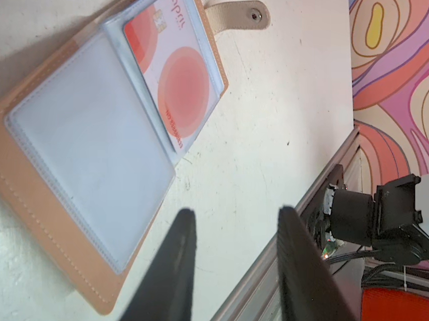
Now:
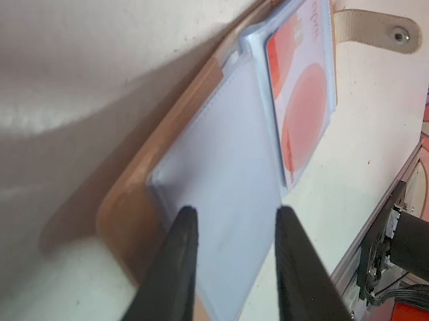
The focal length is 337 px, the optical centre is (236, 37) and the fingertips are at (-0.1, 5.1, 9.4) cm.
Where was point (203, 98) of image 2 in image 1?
[58, 65]
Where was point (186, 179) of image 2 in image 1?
[50, 125]
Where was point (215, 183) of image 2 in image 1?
[84, 134]
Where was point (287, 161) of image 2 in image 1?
[170, 127]
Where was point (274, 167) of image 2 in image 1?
[155, 131]
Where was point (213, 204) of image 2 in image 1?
[83, 149]
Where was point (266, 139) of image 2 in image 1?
[139, 106]
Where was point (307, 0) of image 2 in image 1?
out of view
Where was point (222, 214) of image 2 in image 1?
[95, 158]
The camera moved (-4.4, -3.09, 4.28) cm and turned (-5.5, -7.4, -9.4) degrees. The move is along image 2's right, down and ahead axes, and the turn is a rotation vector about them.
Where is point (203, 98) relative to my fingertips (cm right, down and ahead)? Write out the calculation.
Match in image 1: (58, 65)
Lens distortion: small
Corrected for the turn = (58, 65) rotated by (5.5, 7.4, 9.4) degrees = (111, 8)
Parallax in x = 111 - 203 = -92 px
Pixels from centre = 111 - 236 = -125 px
Depth = (focal length * move right - pixels from centre * move ahead) / parallax = (337 * (-4.4) - (-125) * 4.28) / (-92) = (-1482.8 - (-535)) / (-92) = -947.8 / (-92) = 10.3 cm
Right of the camera = (x - centre x) * depth / focal length = (203 - 236) * 10.3 / 337 = -1.0 cm
Down from the camera = (y - centre y) * depth / focal length = (98 - 37) * 10.3 / 337 = 1.9 cm
Offset = (right, down, depth) - fingertips = (-1.0, 1.9, 10.3) - (-0.1, 5.1, 9.4) = (-0.9, -3.2, 0.9) cm
Between the fingers? no
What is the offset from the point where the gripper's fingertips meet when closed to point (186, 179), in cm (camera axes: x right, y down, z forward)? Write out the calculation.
Match in image 1: (50, 125)
Lens distortion: small
Corrected for the turn = (50, 125) rotated by (5.5, 7.4, 9.4) degrees = (97, 62)
Parallax in y = 62 - 179 = -117 px
Pixels from centre = 62 - 37 = 25 px
Depth = (focal length * move down - pixels from centre * move ahead) / parallax = (337 * (-3.09) - 25 * 4.28) / (-117) = (-1041.33 - 107) / (-117) = -1148.33 / (-117) = 9.8 cm
Right of the camera ~ -1.4 cm
Down from the camera ~ 3.9 cm
Offset = (right, down, depth) - fingertips = (-1.4, 3.9, 9.8) - (-0.1, 5.1, 9.4) = (-1.3, -1.2, 0.4) cm
Between the fingers? maybe
